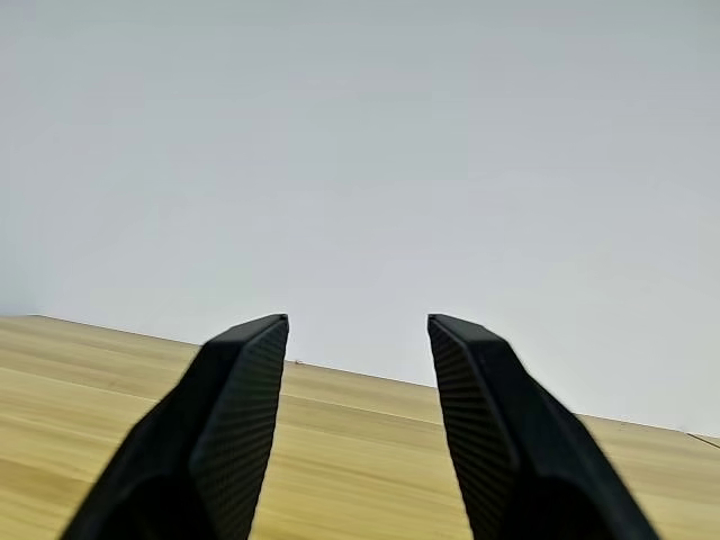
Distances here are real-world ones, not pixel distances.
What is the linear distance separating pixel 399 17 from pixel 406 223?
310mm

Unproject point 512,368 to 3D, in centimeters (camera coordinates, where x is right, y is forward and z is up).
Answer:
(3.0, 6.6, -1.5)

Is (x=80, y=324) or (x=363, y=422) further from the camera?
(x=80, y=324)

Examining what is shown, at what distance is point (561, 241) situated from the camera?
556 mm

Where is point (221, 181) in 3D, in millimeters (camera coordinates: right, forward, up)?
(-239, 593, 188)

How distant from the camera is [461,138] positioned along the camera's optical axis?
21.25 inches

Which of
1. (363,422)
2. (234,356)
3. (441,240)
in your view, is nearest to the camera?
(234,356)

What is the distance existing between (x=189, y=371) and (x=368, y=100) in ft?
1.90

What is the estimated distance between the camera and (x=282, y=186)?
1.915 ft

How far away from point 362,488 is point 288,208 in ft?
1.46

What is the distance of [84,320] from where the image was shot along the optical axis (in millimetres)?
668

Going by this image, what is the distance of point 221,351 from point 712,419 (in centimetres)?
87.3

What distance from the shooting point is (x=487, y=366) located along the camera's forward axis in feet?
0.22

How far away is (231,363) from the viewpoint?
6.6cm

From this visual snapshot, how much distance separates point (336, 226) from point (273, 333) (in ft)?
1.70

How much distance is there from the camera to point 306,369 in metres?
0.61

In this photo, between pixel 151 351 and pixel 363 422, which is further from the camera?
pixel 151 351

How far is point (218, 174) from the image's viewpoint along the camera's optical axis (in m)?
0.59

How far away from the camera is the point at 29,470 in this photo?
266mm

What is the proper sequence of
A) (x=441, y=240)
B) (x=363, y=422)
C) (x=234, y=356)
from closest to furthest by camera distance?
(x=234, y=356) < (x=363, y=422) < (x=441, y=240)

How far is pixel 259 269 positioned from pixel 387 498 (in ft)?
1.44

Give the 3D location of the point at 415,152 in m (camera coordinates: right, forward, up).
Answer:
(0.092, 0.550, 0.222)
